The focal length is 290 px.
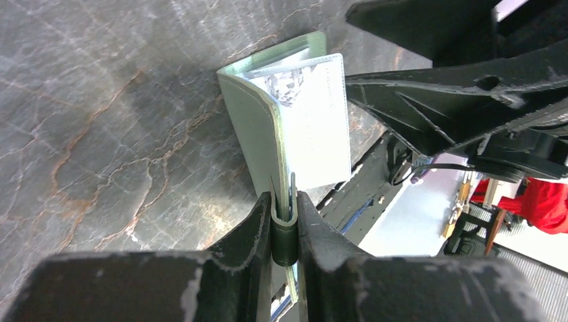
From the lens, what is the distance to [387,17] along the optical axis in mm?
200

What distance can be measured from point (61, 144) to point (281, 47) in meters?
0.127

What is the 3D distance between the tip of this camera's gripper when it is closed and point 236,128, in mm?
49

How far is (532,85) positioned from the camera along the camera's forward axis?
125 millimetres

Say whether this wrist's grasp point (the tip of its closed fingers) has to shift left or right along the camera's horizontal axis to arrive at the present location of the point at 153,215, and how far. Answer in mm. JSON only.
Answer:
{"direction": "left", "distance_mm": 71}

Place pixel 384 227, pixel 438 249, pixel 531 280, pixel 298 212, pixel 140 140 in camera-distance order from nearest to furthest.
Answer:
pixel 298 212 → pixel 140 140 → pixel 384 227 → pixel 438 249 → pixel 531 280

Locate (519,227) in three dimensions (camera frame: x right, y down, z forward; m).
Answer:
(2.881, 0.813, 3.578)

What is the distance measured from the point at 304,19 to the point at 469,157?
11.14 inches

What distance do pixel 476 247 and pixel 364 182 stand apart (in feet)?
12.065

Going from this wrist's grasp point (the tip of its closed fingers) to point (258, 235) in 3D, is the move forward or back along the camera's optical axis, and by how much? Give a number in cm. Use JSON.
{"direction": "back", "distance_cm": 6.0}

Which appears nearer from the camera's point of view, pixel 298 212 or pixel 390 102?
pixel 298 212

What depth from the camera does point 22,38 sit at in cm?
9.9

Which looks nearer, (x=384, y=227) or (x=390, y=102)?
(x=390, y=102)

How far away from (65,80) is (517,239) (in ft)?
15.274

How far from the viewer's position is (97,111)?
0.122m

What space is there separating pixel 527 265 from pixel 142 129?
15.290 feet

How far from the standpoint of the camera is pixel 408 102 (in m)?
0.171

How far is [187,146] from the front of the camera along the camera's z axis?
15.8 centimetres

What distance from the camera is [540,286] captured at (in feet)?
11.141

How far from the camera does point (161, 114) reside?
0.142 meters

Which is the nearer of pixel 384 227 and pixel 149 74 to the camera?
pixel 149 74

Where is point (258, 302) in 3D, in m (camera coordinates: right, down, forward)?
(-0.007, 0.033, 0.068)

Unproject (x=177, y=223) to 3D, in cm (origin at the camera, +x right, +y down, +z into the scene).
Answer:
(-6.5, 3.6, 16.8)

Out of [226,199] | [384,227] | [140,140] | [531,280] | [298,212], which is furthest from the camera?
[531,280]

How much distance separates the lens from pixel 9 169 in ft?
0.352

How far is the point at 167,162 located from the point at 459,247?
13.072ft

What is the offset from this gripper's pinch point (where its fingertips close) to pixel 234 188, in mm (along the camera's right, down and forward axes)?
(-34, -1, 43)
